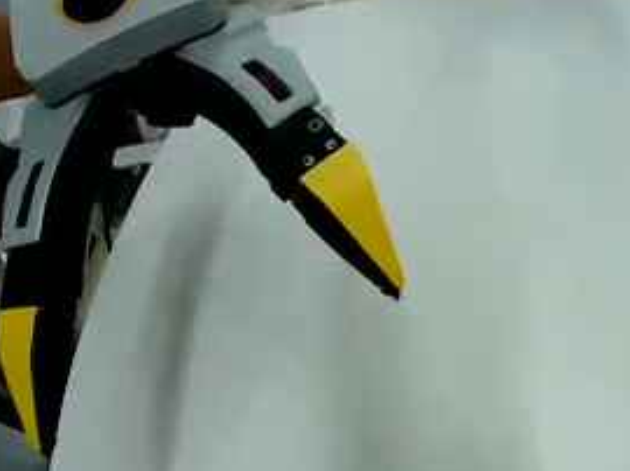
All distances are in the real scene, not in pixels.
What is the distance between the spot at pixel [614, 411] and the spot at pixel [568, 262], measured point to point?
8.4 centimetres
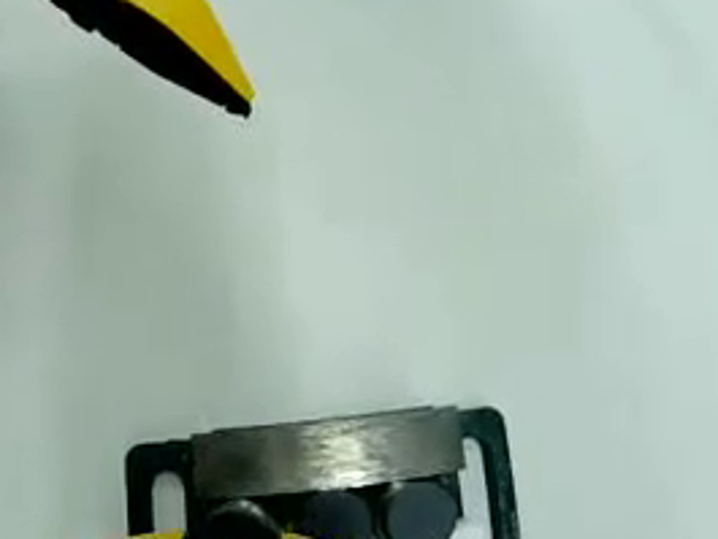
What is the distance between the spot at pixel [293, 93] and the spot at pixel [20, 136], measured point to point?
13.6 centimetres
